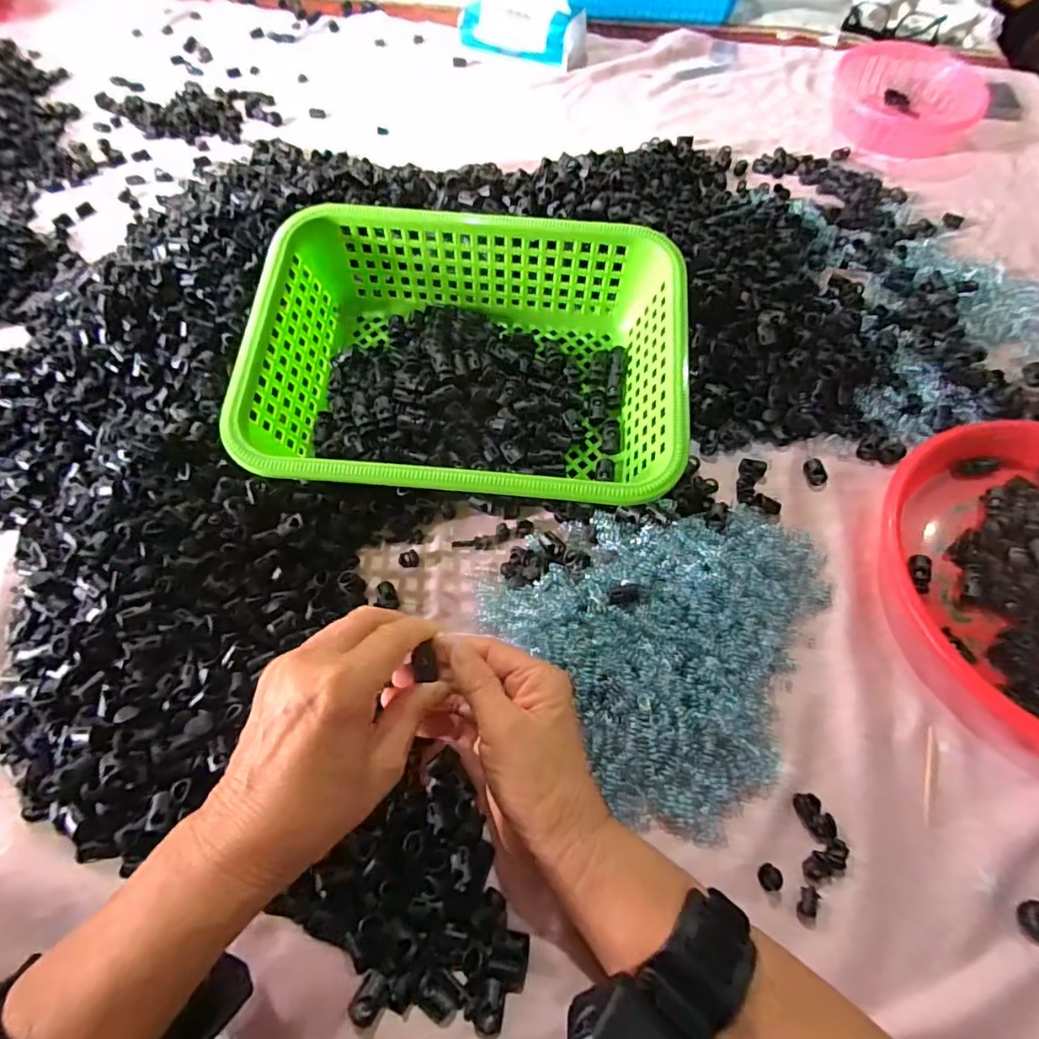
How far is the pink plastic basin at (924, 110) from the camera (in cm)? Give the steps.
Opposite edges: (832, 100), (990, 100)
Actual size ~ 19.4 cm
Size in the image = 990 - 832 = 158 px
Focal length ~ 550 px
Distance from the camera = focal length * actual size / size in the image = 550 * 19.4 / 158 = 67.5 cm
